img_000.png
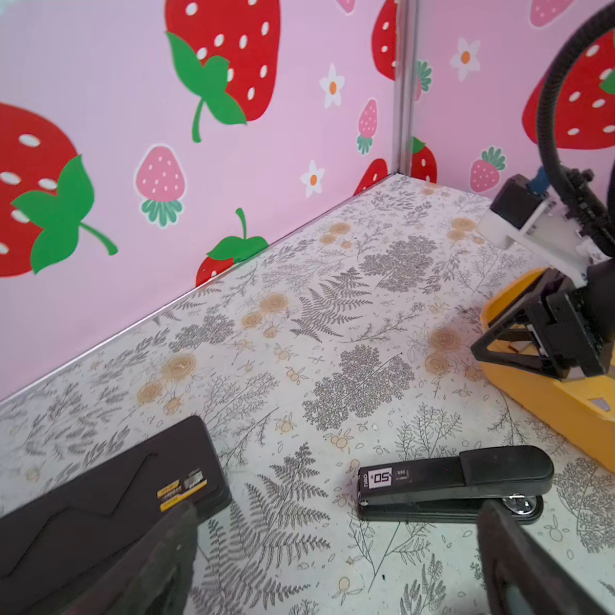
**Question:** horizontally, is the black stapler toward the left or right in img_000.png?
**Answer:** right

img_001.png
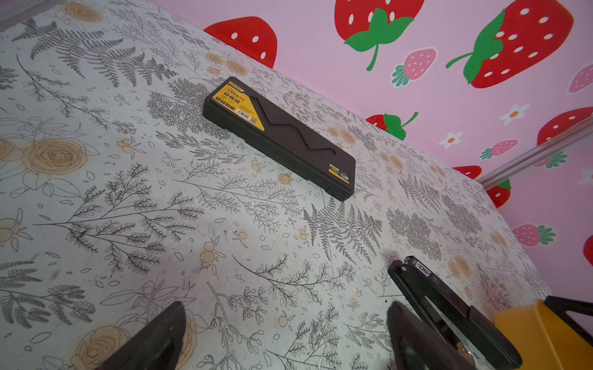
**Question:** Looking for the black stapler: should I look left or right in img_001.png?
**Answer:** right

